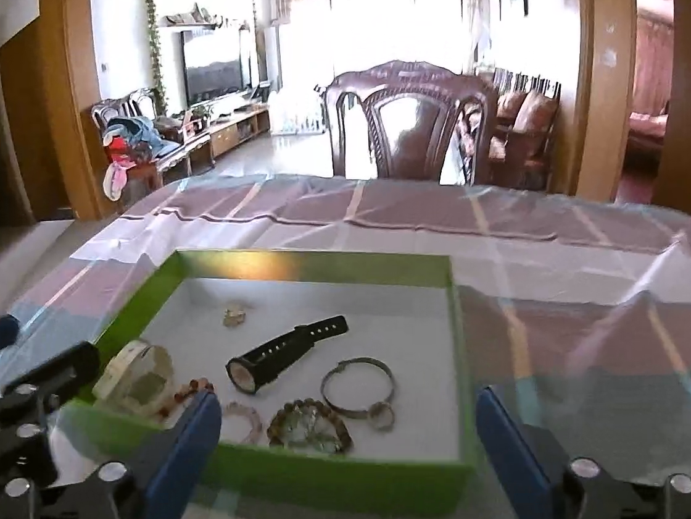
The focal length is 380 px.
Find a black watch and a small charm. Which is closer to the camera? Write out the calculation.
Black watch: pixel (285, 354), depth ≈ 31.2 cm
Small charm: pixel (234, 315), depth ≈ 37.3 cm
Compare the depths: 31.2 < 37.3
Answer: black watch
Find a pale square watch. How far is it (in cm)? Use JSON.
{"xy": [137, 379], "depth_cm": 26.1}
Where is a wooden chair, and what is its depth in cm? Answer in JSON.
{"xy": [412, 128], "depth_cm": 91.5}
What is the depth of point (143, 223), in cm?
61.8
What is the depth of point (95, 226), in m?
2.648
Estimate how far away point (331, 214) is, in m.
0.593
